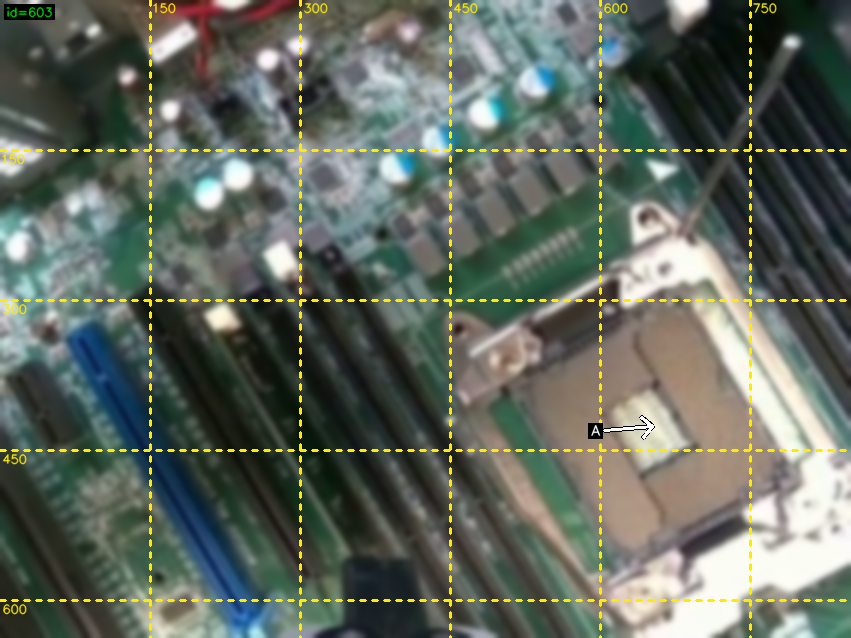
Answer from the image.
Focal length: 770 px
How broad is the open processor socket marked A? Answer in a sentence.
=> To grasp the open processor socket marked A, the gripper must open about 7.7cm.
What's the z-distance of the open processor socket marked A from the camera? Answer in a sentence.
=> The estimated depth of the open processor socket marked A from the camera is 20.0cm.
